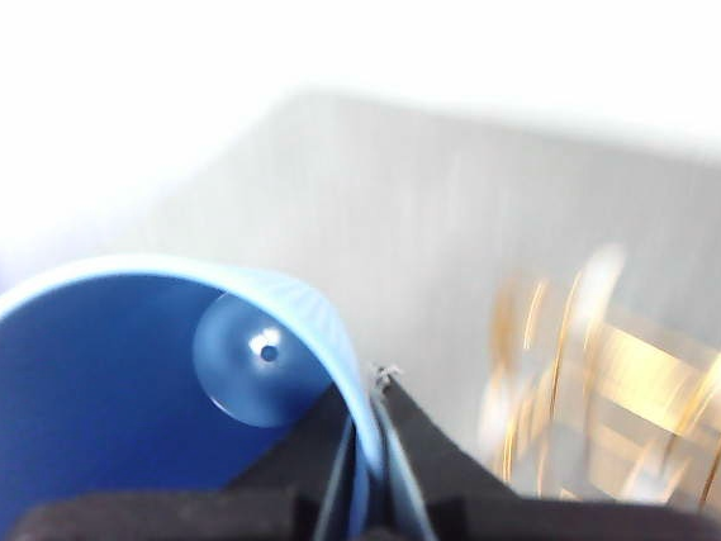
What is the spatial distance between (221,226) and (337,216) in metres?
0.157

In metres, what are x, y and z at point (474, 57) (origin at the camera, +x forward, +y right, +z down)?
(0.770, 0.153, -0.286)

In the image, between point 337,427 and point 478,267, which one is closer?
point 337,427

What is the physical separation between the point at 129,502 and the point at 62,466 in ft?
0.317

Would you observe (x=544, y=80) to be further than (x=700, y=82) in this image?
Yes

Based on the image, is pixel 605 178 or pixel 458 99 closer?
pixel 605 178

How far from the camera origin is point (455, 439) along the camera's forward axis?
1.517 feet

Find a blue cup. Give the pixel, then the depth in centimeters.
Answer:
(146, 393), 16.5 centimeters

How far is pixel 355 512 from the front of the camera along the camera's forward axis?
4.10 inches

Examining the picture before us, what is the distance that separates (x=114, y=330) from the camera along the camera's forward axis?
0.491 ft

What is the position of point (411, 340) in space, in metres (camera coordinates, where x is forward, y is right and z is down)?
(0.539, 0.048, 0.066)

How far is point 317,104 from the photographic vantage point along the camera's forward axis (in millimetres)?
873

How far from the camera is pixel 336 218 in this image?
2.242ft

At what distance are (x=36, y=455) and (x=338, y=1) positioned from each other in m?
0.844

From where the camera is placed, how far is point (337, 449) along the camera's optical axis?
93 mm

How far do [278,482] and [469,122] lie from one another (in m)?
0.717

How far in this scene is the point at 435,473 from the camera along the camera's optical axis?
8.6 cm

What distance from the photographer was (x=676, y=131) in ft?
2.102
